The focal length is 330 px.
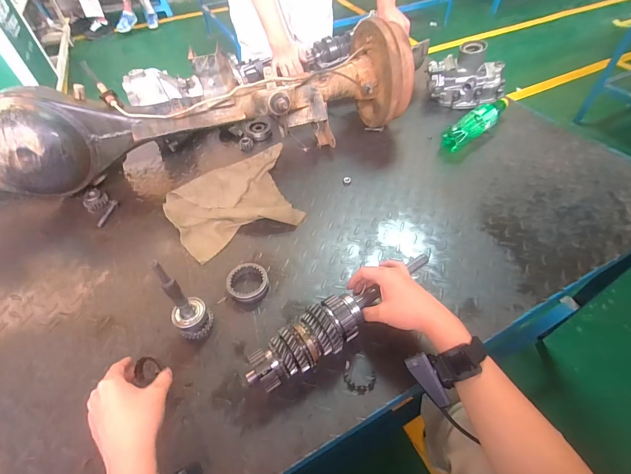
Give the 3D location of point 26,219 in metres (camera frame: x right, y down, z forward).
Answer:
(-0.658, -0.040, 0.727)

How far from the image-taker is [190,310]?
491mm

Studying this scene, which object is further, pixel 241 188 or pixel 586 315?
pixel 586 315

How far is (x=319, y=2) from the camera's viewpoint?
1.225 m

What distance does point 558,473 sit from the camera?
1.104ft

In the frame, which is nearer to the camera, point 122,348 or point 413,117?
point 122,348

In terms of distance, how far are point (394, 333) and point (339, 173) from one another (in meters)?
0.406

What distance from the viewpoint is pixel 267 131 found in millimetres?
885

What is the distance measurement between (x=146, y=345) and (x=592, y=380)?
4.632 ft

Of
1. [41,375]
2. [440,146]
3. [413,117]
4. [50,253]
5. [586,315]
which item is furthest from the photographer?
[586,315]

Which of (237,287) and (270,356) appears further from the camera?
(237,287)

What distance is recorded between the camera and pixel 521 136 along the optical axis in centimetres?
83.5

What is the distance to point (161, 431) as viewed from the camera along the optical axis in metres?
0.428

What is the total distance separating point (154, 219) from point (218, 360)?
36.8cm

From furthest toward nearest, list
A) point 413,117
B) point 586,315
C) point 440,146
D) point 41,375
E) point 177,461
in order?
point 586,315
point 413,117
point 440,146
point 41,375
point 177,461

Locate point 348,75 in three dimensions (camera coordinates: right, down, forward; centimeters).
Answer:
(7.8, -38.0, 76.7)

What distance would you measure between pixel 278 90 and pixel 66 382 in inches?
25.30

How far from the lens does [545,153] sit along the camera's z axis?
0.792m

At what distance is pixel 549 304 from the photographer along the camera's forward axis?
1.019 metres

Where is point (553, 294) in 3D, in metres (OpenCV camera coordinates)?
(0.391, 0.094, 0.542)

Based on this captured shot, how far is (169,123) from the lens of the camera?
677mm

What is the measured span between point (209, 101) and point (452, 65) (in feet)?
2.122

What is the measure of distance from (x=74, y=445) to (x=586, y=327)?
157.2 centimetres
